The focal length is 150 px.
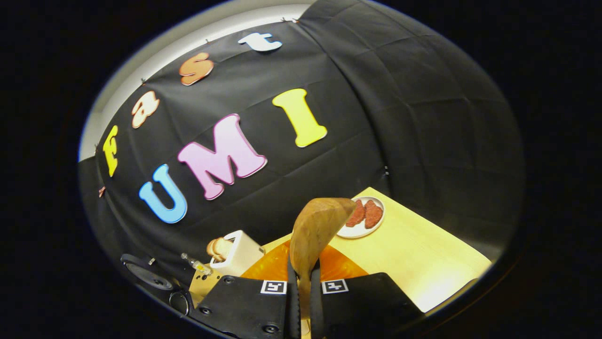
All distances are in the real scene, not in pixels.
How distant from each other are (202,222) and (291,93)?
865mm

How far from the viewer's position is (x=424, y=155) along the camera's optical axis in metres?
0.578

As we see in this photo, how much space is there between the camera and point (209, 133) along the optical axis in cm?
57.5

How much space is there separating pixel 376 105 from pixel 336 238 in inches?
29.15

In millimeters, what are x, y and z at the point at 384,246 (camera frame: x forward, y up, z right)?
(337, -234, 234)

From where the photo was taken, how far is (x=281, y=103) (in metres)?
0.644

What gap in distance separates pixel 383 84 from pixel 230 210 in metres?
1.036

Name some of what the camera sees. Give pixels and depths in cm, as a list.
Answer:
- wooden spatula [316, 230]: 8.2 cm

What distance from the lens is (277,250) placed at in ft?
0.367

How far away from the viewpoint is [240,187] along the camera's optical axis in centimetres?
66.1

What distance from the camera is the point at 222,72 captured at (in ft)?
1.691

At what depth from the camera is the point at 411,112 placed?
0.523 metres

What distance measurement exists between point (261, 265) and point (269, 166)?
0.618m

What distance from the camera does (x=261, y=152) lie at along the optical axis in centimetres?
66.2

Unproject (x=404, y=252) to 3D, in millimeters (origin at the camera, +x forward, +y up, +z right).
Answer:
(275, -235, 269)

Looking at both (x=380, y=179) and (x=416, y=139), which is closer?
(x=416, y=139)

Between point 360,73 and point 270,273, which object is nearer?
point 270,273
